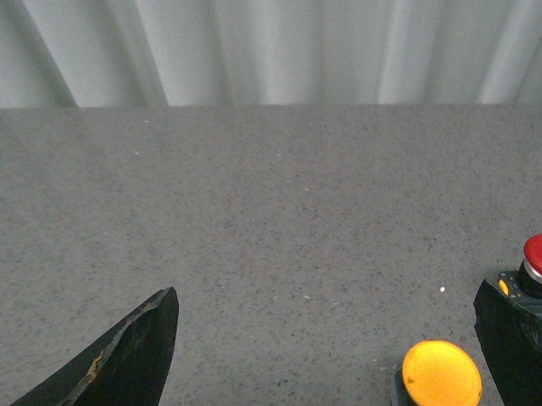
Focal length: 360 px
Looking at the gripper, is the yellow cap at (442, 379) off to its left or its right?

right

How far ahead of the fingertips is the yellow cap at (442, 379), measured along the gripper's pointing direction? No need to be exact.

4 centimeters

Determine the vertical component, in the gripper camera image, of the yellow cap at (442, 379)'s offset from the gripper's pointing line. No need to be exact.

down by 9 centimeters

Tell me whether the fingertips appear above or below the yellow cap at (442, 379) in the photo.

above

